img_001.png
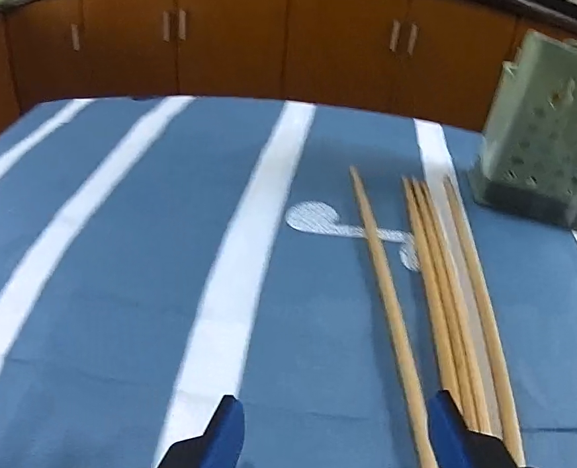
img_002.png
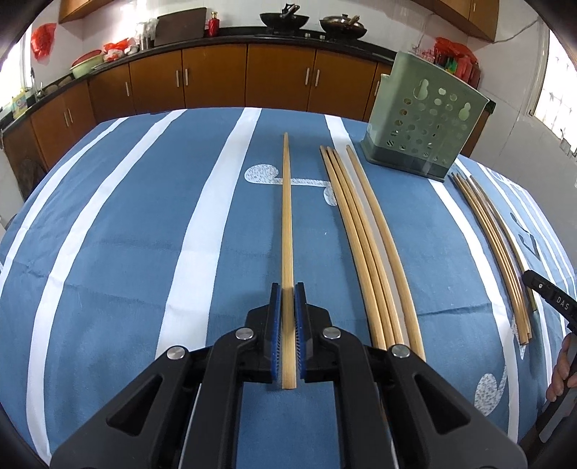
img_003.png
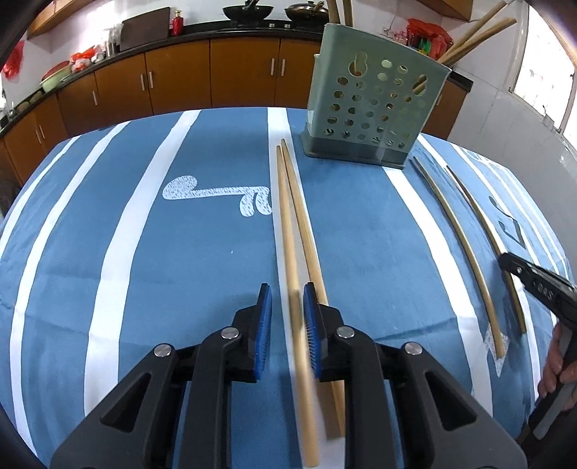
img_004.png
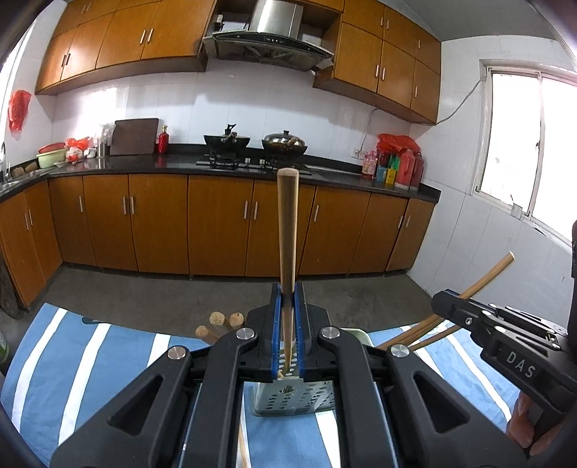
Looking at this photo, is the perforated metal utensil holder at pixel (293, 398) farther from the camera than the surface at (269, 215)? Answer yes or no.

No.

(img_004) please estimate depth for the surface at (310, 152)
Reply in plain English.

Roughly 178.7 centimeters.

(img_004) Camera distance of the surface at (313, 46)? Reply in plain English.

Roughly 102.2 centimeters from the viewpoint.

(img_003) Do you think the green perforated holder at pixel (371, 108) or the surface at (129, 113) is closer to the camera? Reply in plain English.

The closer one is the green perforated holder at pixel (371, 108).

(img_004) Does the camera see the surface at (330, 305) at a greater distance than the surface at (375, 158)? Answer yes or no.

No.

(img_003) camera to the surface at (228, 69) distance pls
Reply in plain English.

Roughly 94.9 centimeters from the viewpoint.

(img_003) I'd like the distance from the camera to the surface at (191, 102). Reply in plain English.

It's 105.3 centimeters away.

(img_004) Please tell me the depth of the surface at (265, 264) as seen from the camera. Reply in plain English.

The camera is 149.1 centimeters from the surface at (265, 264).

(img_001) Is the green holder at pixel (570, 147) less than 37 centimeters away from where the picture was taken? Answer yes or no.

Yes.

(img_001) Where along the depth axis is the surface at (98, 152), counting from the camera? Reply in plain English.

Somewhere near 32.8 centimeters.

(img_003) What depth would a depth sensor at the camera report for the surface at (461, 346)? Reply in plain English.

The camera is 11.2 centimeters from the surface at (461, 346).

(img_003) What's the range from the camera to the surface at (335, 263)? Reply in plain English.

It's about 15.0 centimeters away.

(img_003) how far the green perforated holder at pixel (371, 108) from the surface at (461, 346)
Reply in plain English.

They're about 22.3 centimeters apart.

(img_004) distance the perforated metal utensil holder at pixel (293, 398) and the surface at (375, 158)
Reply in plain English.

That's roughly 201.8 centimeters.

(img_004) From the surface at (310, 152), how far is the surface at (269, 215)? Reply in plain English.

About 79.1 centimeters, straight-line.

